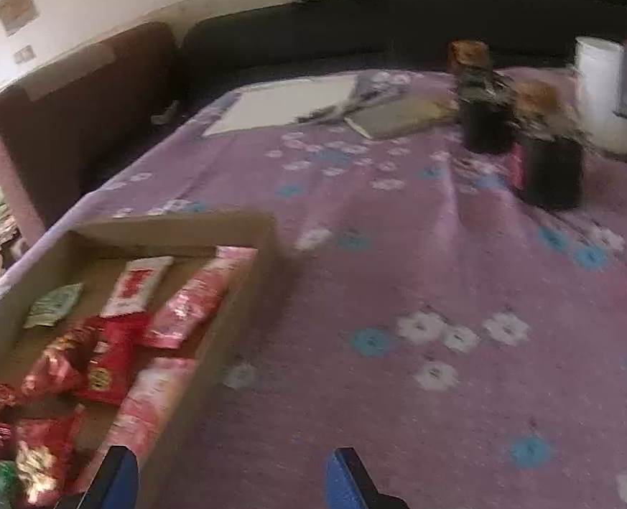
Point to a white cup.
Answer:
(602,90)

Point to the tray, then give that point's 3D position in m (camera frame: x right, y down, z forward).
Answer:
(174, 227), at (-0.104, -0.023, 0.325)

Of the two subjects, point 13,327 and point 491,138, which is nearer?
point 13,327

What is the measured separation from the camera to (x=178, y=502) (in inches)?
6.81

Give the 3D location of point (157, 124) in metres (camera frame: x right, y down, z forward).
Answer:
(-0.559, -0.509, 1.549)

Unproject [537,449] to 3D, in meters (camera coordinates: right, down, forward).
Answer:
(0.106, 0.081, 0.169)

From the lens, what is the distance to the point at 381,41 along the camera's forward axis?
4.464ft

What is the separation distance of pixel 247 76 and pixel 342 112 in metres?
1.15

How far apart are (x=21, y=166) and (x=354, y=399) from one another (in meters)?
1.34

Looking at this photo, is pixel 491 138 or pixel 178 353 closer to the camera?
pixel 178 353

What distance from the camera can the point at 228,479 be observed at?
0.595 ft

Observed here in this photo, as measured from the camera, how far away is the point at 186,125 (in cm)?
63.8

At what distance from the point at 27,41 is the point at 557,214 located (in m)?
2.70

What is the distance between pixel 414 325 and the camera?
242 millimetres

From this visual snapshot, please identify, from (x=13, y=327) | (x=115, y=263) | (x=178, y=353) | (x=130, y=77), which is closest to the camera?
(x=178, y=353)

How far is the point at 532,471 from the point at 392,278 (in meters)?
0.15

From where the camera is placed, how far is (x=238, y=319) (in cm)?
24.7

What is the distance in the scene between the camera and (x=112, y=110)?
144.2 centimetres

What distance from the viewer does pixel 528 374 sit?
0.664 feet
